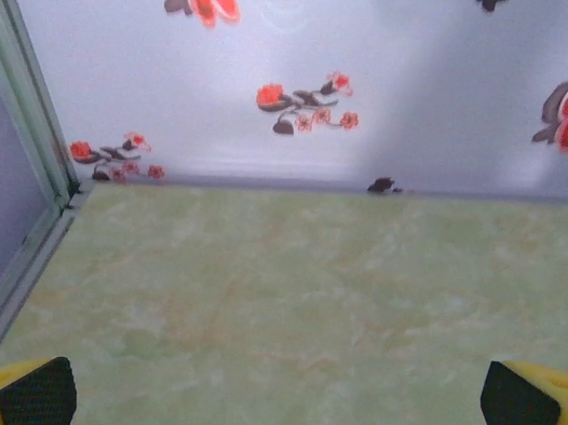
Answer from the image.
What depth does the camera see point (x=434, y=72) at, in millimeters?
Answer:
The depth is 445 millimeters.
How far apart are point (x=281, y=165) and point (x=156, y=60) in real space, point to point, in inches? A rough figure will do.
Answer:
7 inches or so.
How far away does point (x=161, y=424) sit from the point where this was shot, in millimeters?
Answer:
Close to 296 millimeters.
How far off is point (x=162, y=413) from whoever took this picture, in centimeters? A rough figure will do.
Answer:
It's about 30 centimeters away.
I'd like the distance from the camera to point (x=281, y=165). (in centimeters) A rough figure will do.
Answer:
52 centimeters from the camera.
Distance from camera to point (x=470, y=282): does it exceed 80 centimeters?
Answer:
no
